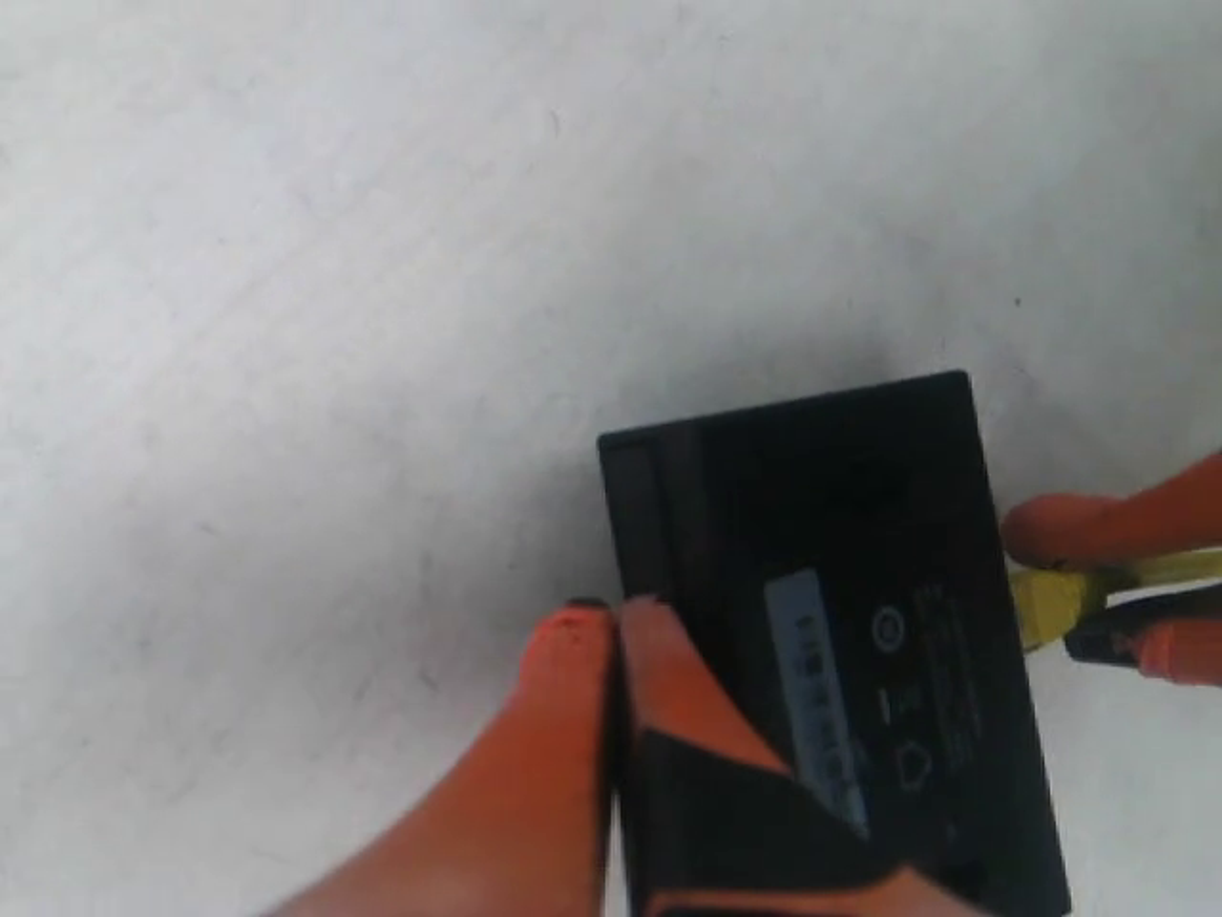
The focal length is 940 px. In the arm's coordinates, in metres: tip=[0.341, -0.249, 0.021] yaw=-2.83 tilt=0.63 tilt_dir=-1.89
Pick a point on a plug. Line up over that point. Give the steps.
Plug: at (1049, 608)
Going straight down, the gripper lands at: (543, 644)
Offset right in the image ~ 0.082 m
Offset up in the image ~ 0.005 m
Image right, in the arm's axes = (cos(yaw), sin(yaw)) = (cos(-2.83), sin(-2.83)) = (-0.952, -0.307)
Image up, in the arm's axes = (-sin(yaw), cos(yaw)) = (0.307, -0.952)
Move = offset right * image right + offset up * image up = 0.082 * (-0.952, -0.307) + 0.005 * (0.307, -0.952) = (-0.077, -0.030) m
Goal = tip + move = (0.341, -0.249) + (-0.077, -0.030) = (0.264, -0.279) m
Length of the move = sqrt((-0.077)**2 + (-0.030)**2) = 0.083 m
Lined up already (within 0.02 m)? 0.083 >= 0.02, so no
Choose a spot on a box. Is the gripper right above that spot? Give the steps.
Box: at (841, 575)
Going straight down, the gripper lands at: (543, 644)
Offset right in the image ~ 0.030 m
Offset up in the image ~ 0.011 m
Image right, in the arm's axes = (cos(yaw), sin(yaw)) = (cos(-2.83), sin(-2.83)) = (-0.952, -0.307)
Image up, in the arm's axes = (-sin(yaw), cos(yaw)) = (0.307, -0.952)
Move = offset right * image right + offset up * image up = 0.030 * (-0.952, -0.307) + 0.011 * (0.307, -0.952) = (-0.025, -0.020) m
Goal = tip + move = (0.341, -0.249) + (-0.025, -0.020) = (0.316, -0.269) m
Length of the move = sqrt((-0.025)**2 + (-0.020)**2) = 0.032 m
Lined up (within 0.02 m)? 0.032 >= 0.02, so no
